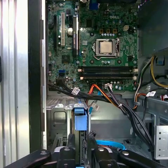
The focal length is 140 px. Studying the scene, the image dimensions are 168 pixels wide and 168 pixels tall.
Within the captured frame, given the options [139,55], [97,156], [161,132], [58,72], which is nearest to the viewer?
[97,156]

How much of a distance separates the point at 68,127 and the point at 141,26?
33.3cm

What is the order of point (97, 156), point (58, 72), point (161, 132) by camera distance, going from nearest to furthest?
point (97, 156), point (161, 132), point (58, 72)

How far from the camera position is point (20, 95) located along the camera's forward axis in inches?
15.12

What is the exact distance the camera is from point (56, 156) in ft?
0.345

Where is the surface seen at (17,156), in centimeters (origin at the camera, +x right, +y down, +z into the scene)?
(-19.7, 21.5, 39.0)

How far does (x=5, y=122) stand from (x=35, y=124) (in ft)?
0.748

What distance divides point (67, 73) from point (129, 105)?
20.1 centimetres

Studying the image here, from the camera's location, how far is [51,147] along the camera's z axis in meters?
0.335

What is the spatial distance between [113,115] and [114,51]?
0.180m

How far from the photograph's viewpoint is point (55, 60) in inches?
14.67

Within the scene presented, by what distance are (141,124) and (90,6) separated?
0.321 metres

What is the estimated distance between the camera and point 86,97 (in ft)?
1.041

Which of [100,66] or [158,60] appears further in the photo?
[158,60]

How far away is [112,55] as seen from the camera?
15.11 inches

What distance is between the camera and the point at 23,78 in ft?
1.259

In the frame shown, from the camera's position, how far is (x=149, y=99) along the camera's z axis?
0.321 meters

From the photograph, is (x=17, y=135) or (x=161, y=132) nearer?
(x=161, y=132)

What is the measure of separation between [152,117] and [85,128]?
248 millimetres

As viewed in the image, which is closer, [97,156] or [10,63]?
[97,156]

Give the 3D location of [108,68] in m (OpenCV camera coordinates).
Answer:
(0.065, -0.041, 0.380)

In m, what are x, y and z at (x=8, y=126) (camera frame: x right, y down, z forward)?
(-0.220, 0.123, 0.384)

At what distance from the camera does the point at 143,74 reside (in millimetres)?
392
